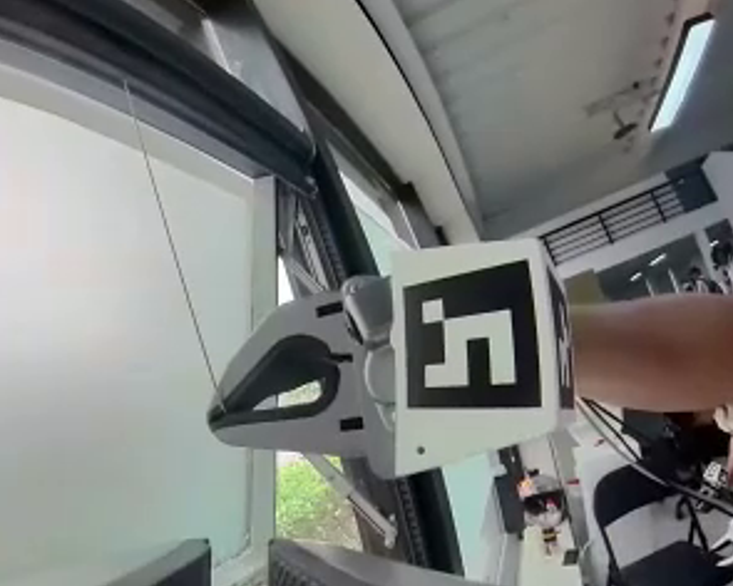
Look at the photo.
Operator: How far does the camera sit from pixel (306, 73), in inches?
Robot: It's roughly 56.6 inches from the lens.
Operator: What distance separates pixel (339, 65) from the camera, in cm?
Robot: Pixel (339, 65) sits about 146.7 centimeters away.
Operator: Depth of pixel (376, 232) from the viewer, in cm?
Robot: It's roughly 146.1 centimeters from the lens.
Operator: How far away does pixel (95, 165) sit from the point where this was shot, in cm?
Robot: About 39.8 centimeters.
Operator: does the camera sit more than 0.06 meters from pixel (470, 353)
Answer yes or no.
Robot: yes
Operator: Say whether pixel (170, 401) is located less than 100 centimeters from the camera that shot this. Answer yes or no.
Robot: yes
